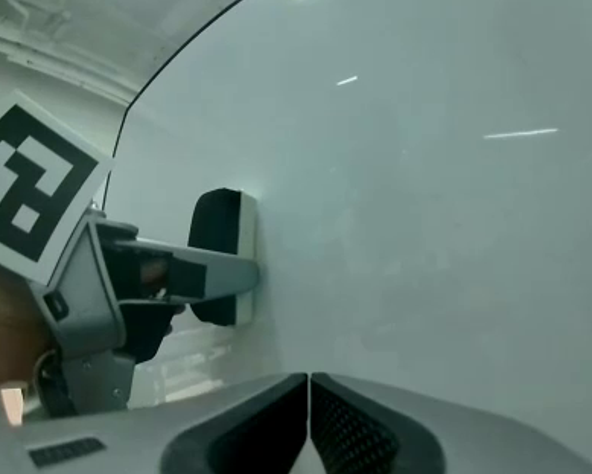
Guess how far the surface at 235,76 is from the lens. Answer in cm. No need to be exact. 26 cm
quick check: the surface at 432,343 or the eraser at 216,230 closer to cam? The surface at 432,343
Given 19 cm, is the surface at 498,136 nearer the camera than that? Yes
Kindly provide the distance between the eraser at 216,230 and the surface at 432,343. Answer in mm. 174 mm
